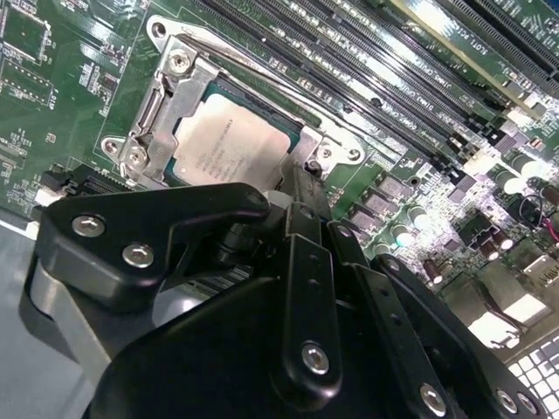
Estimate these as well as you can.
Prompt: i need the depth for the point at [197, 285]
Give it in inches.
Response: 7.6

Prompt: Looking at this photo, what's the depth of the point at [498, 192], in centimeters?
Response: 16.4

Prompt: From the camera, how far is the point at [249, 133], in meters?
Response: 0.145

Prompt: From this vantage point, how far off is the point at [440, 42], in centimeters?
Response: 13.2

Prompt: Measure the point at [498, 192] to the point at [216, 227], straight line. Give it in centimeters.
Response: 13.9

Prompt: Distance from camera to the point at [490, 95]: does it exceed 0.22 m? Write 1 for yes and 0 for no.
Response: 0

